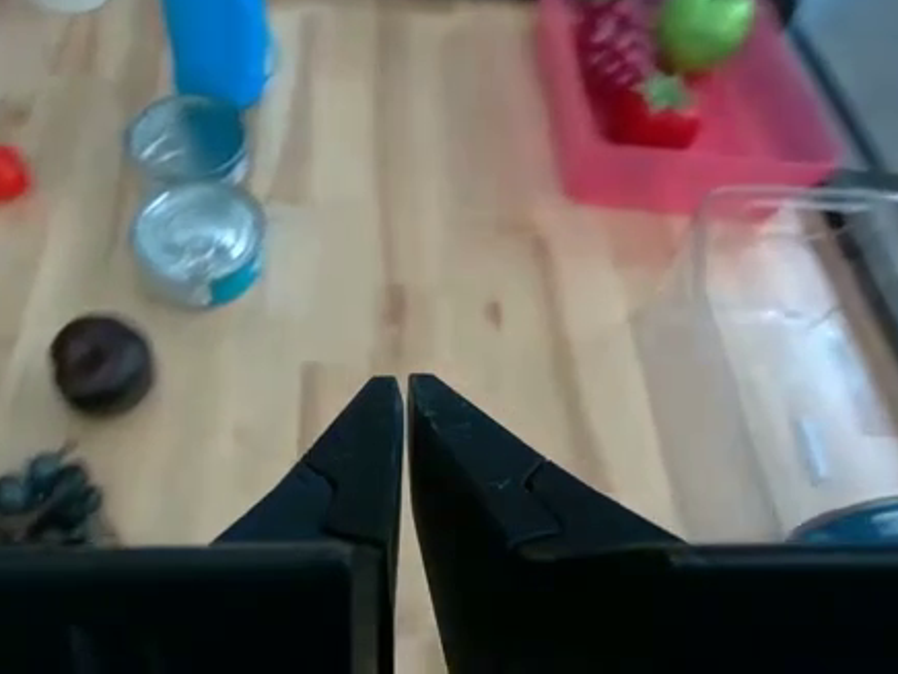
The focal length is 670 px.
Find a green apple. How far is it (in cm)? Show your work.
Location: (707, 15)
Endpoints: (658, 23), (752, 23)
Size in the image = 752 - 658 = 94 px
Real size ~ 7.5 cm
Depth = focal length * real size / size in the image = 670 * 7.5 / 94 = 53.5 cm
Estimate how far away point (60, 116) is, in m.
0.52
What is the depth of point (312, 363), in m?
0.42
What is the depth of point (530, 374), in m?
0.43
